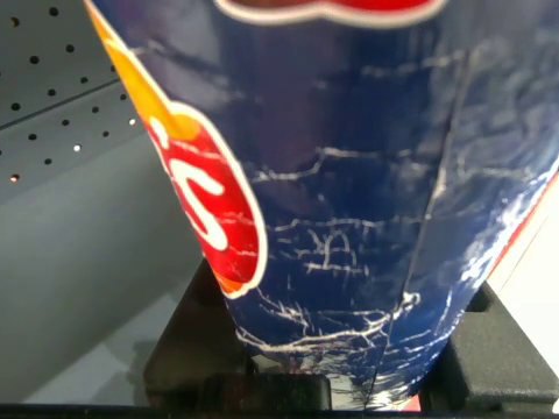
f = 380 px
1. Please report the distance between the lens and the spot at pixel (x=90, y=63). Roughly is fine. Don't use digits.
twenty-nine centimetres
2. Need to know the nearer one: the spot at pixel (x=32, y=253) or the spot at pixel (x=97, y=93).
the spot at pixel (x=32, y=253)
3. I need to know which is nearer the camera, the spot at pixel (x=65, y=305) or the spot at pixel (x=77, y=391).
the spot at pixel (x=77, y=391)
4. Next, the distance between the spot at pixel (x=32, y=253) and the spot at pixel (x=97, y=93). Roughly is fine. Don't use digits.
thirteen centimetres
